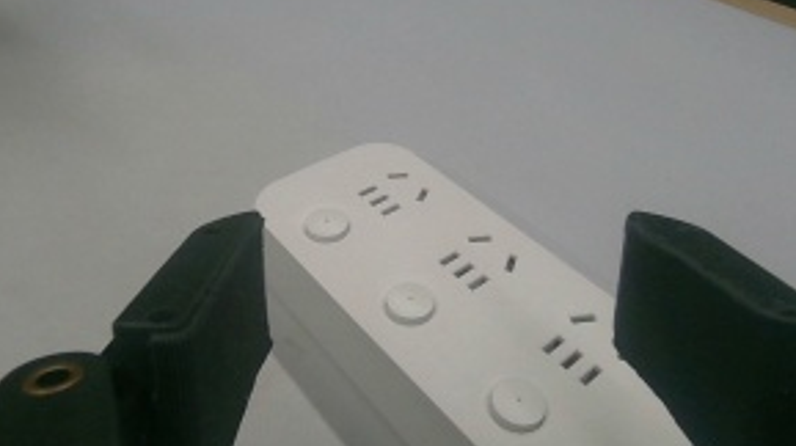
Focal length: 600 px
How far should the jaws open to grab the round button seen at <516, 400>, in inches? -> About 0.6 inches across.
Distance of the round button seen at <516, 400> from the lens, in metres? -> That's 0.152 metres.
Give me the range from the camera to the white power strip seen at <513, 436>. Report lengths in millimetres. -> Looks like 147 millimetres.
